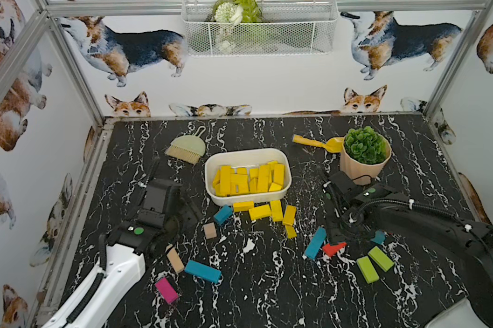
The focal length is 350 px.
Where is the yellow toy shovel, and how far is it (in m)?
(333, 146), 1.158 m
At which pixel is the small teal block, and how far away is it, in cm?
(224, 213), 97.6 cm
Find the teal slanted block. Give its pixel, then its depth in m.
(315, 241), 0.938 m
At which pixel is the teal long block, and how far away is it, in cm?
(205, 272), 87.9 cm
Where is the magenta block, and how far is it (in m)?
(163, 286), 0.862 m
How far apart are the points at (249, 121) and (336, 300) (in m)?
0.642
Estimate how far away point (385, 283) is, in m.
0.868
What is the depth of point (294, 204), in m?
1.017
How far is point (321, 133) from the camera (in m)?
1.198
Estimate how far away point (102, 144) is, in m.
1.203
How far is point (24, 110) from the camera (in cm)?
85.6
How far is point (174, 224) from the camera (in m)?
0.693
